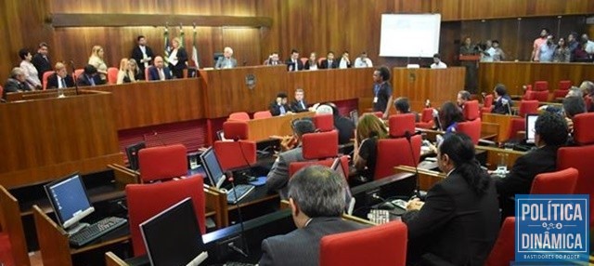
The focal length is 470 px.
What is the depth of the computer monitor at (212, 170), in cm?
380.3
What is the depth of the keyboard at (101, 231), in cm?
308.2
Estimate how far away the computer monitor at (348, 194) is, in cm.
291.0
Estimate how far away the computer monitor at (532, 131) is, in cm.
533.2
